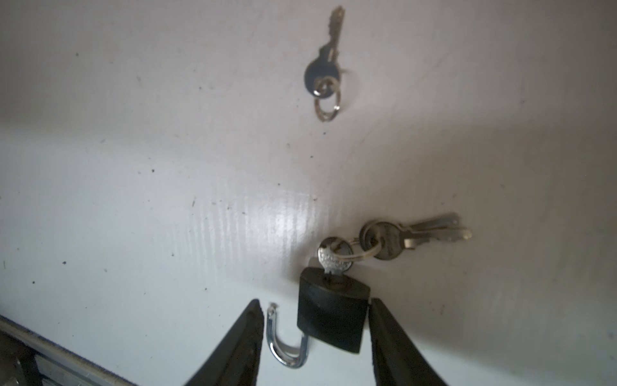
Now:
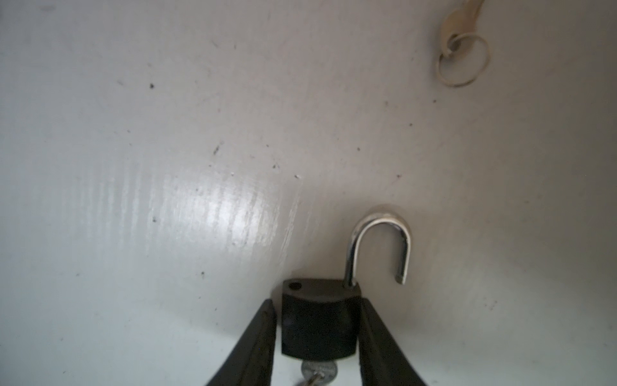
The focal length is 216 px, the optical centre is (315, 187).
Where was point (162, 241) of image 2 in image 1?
[179, 267]
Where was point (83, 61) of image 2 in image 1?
[122, 165]
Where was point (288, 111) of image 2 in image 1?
[226, 167]
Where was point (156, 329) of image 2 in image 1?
[189, 330]
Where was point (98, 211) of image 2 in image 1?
[145, 252]
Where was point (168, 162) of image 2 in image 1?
[171, 215]
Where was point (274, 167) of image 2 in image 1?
[228, 208]
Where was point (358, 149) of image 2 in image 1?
[278, 184]
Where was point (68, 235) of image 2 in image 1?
[135, 268]
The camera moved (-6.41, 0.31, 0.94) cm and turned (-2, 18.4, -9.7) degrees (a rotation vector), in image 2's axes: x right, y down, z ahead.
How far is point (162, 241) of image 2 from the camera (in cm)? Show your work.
In image 1: (179, 267)
Lens distortion: small
Corrected for the turn = (179, 267) rotated by (2, -18.4, 9.7) degrees = (38, 245)
Shift in x = 38 - 162 = -124 px
Pixels from centre = 38 - 315 = -277 px
Depth = (focal length · move right - pixels from centre · move ahead) / shift = (216 · (-6.41) - (-277) · 0.94) / (-124) = (-1384.56 - (-260.38)) / (-124) = -1124.18 / (-124) = 9.1 cm
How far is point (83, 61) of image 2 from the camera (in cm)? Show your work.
In image 1: (122, 165)
Lens distortion: small, but non-square pixels can throw off triangulation
Depth by eye ≈ 7.6 cm
